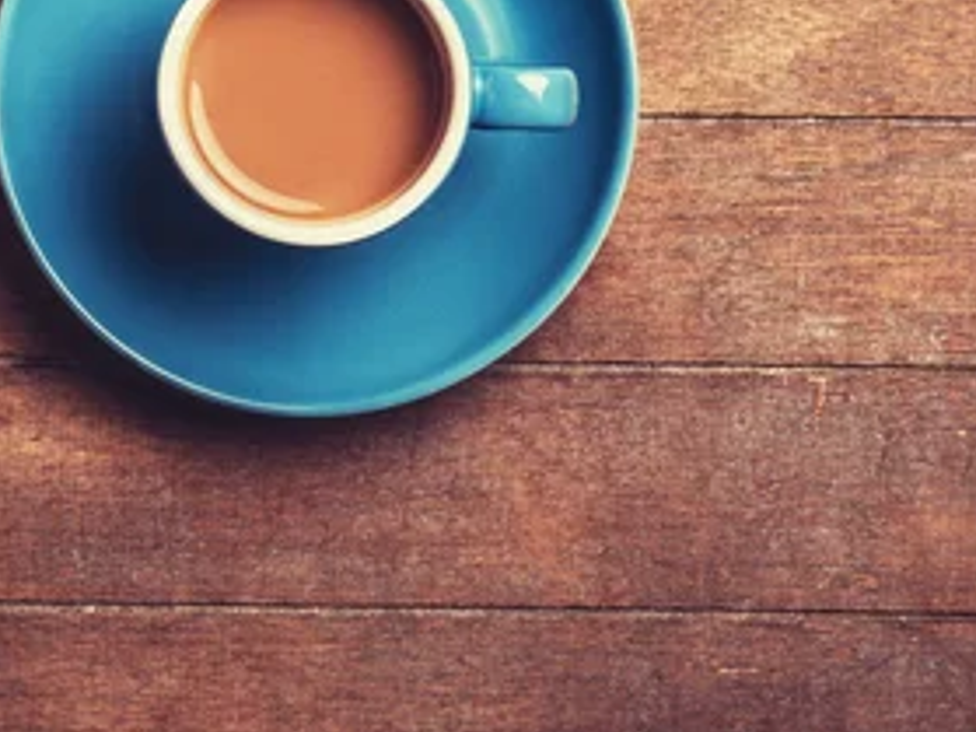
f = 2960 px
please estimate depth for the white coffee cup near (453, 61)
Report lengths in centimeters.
58.0 cm
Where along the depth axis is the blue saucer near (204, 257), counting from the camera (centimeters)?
61.5 cm
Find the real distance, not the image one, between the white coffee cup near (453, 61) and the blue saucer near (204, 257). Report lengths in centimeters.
7.2 cm
